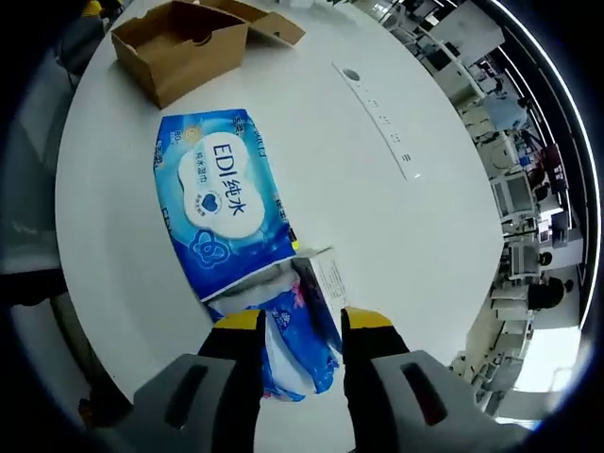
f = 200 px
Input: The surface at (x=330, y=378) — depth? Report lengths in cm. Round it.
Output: 16 centimeters
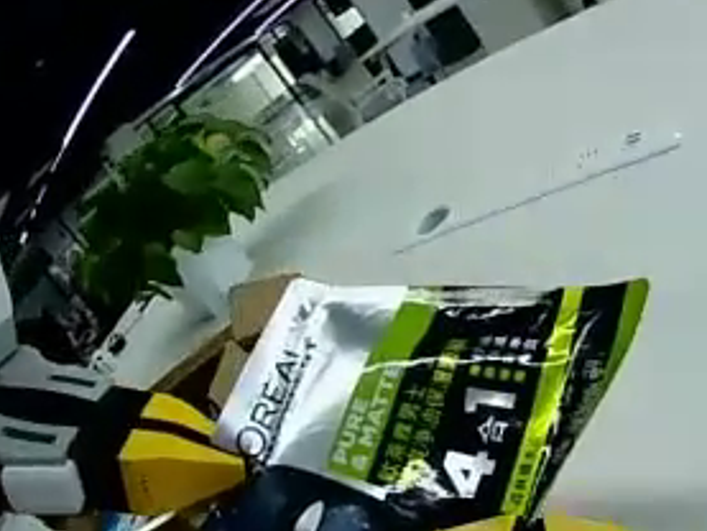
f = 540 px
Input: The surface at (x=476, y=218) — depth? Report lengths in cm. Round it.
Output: 47 centimeters
